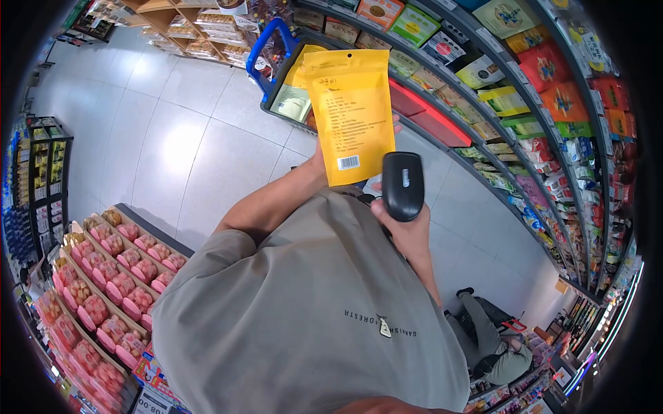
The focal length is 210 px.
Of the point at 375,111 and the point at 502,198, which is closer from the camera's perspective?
the point at 375,111

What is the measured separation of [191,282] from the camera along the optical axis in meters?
0.171

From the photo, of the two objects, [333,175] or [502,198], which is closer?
[333,175]

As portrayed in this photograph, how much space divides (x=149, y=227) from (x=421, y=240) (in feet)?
6.257

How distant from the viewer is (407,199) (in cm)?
28.0

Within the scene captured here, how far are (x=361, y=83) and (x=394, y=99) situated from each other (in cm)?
96.0

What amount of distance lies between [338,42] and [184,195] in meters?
1.400

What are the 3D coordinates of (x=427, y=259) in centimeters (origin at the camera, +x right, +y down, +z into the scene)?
(17.5, 8.9, 32.7)

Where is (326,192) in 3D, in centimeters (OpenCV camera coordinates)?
(0.0, -3.0, 42.8)

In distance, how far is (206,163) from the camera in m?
1.268

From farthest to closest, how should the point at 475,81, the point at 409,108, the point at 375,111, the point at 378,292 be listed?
the point at 409,108, the point at 475,81, the point at 375,111, the point at 378,292

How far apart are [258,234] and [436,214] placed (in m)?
1.463

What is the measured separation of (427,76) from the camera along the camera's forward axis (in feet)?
2.469

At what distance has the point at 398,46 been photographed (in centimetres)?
62.6

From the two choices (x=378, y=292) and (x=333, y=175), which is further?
(x=333, y=175)

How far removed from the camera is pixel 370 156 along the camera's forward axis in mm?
350

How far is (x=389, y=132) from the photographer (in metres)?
0.350

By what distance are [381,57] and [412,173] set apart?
0.203 meters

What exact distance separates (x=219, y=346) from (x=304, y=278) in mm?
119

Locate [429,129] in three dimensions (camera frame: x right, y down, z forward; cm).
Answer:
(69.5, -52.2, 123.2)

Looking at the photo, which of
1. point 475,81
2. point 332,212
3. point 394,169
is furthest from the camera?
point 475,81

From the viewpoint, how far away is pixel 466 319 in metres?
1.608

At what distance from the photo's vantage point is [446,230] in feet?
5.040
